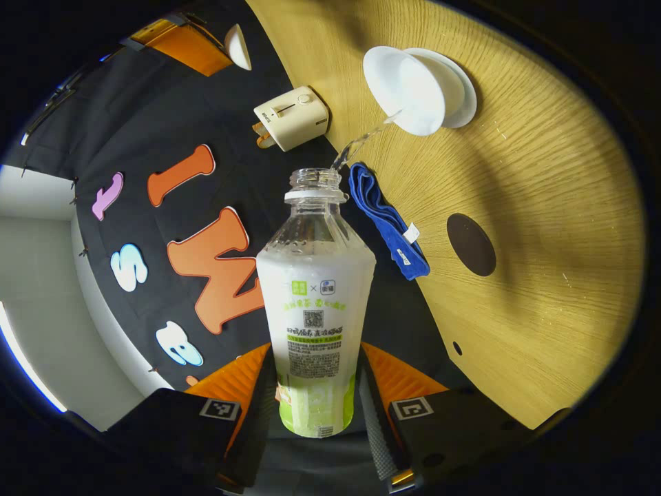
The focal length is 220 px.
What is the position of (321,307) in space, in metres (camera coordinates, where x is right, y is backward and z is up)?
(-0.003, -0.086, -0.027)

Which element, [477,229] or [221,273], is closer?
[477,229]

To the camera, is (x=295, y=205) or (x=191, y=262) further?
(x=191, y=262)

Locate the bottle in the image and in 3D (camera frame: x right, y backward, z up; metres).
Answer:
(315,303), at (-0.006, -0.085, -0.025)

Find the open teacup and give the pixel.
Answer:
[407, 94]

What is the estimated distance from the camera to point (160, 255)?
1.946ft

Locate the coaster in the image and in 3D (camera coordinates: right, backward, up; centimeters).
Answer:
(471, 243), at (17.3, -23.0, 0.7)

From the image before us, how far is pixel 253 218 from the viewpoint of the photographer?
0.588 metres

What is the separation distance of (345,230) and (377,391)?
0.279ft

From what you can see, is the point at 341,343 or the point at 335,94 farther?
the point at 335,94

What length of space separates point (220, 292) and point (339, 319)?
59.6 cm

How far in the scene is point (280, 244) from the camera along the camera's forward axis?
3.68 inches

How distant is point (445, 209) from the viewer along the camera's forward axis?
24.8cm

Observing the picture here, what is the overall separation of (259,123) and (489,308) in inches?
25.47

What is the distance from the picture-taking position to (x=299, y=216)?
3.90 inches

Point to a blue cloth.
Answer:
(386, 221)

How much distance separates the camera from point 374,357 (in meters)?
0.110

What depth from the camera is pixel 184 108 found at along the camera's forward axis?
1.535ft

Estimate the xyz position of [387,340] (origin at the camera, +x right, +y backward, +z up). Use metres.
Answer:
(0.172, -0.574, -0.303)

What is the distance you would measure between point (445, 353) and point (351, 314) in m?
0.697

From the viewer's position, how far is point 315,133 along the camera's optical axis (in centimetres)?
51.9
